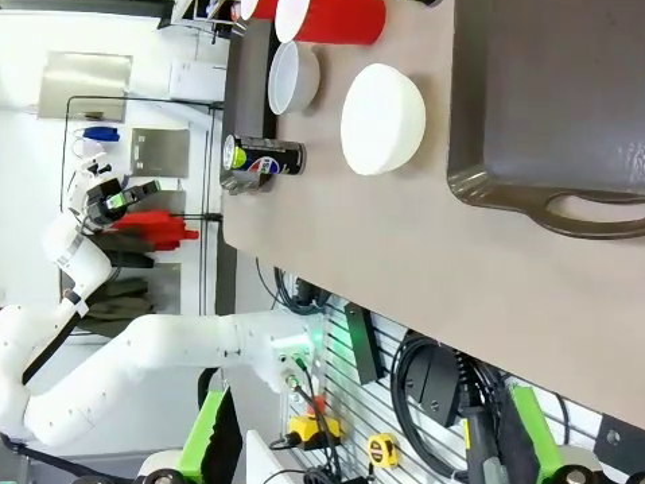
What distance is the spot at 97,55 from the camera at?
357.0 centimetres

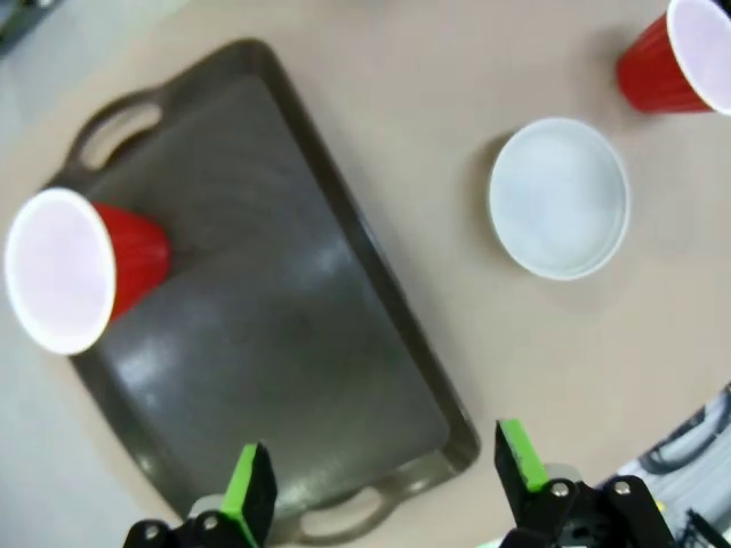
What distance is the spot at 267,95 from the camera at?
28.5 centimetres

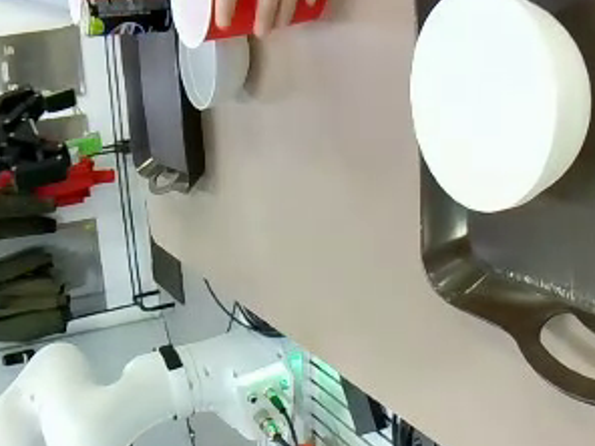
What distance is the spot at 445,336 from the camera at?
50.7 centimetres

